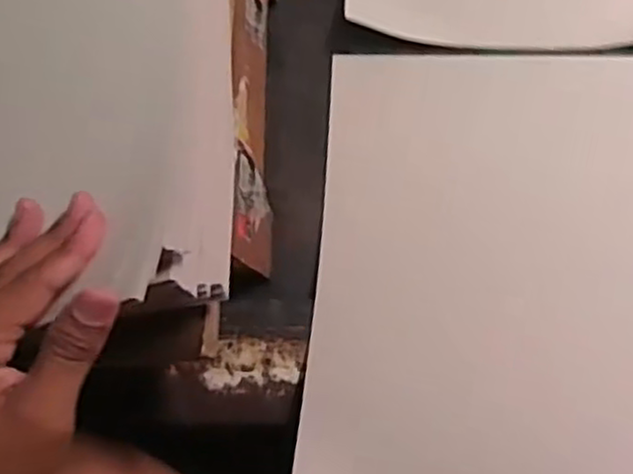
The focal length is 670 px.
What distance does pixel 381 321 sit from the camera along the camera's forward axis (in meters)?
0.591

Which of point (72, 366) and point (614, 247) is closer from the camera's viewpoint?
point (72, 366)

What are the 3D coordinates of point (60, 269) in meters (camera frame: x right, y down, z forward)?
(-0.116, 0.016, 0.361)

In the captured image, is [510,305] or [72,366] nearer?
[72,366]

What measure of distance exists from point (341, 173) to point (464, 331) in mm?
185

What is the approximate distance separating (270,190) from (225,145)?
140 mm

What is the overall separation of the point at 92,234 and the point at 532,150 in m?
0.420

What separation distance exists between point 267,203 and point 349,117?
0.117 meters

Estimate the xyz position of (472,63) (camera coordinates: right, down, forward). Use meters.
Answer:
(0.156, -0.172, 0.651)

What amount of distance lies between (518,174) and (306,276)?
225mm

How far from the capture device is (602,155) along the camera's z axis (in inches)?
24.09

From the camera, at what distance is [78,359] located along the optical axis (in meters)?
0.334

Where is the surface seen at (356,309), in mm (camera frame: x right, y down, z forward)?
(39, 63, 593)

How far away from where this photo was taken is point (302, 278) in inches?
23.71

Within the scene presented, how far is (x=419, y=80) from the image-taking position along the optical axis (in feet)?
2.148

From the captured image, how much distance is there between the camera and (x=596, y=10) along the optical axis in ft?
2.140

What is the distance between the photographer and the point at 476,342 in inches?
22.92

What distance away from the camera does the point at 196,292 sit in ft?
1.397

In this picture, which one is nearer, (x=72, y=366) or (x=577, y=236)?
(x=72, y=366)

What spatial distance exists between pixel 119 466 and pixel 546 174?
0.459 m

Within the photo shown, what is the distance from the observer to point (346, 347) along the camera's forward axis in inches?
22.63
